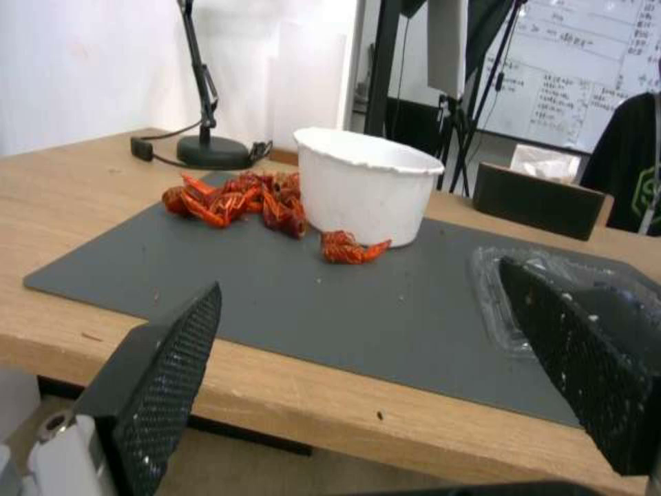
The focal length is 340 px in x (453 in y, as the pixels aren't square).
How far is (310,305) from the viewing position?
0.33m

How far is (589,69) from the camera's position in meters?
2.27

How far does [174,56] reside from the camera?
0.81 m

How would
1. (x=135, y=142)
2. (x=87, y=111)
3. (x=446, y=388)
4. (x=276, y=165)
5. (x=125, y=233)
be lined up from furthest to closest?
1. (x=87, y=111)
2. (x=276, y=165)
3. (x=135, y=142)
4. (x=125, y=233)
5. (x=446, y=388)

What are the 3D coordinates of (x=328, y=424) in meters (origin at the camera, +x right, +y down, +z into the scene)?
(0.002, 0.087, 0.225)

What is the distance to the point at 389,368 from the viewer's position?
0.887 feet

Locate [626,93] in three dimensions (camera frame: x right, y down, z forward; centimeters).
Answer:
(210.2, -83.0, 228.3)

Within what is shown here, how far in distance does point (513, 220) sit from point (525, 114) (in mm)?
2097

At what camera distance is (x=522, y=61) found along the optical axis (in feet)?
7.49

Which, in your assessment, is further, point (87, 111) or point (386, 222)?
point (87, 111)

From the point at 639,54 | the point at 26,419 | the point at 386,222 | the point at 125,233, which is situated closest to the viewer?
the point at 125,233

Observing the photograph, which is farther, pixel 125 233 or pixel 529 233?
pixel 529 233

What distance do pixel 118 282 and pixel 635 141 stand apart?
2.12 m

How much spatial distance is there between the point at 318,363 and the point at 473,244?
383 millimetres

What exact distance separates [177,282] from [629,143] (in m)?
2.06

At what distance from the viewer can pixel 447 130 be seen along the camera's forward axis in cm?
204.6

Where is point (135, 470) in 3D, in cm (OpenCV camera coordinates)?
(-3.9, 3.4, 7.0)

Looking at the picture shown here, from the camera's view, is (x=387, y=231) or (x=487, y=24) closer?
(x=387, y=231)

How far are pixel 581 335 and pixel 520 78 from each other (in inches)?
108.20

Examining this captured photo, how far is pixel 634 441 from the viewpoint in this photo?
6.9 centimetres

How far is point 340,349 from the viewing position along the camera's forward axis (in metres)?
0.28

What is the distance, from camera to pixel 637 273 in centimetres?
56.2

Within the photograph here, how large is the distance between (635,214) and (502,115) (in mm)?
1034
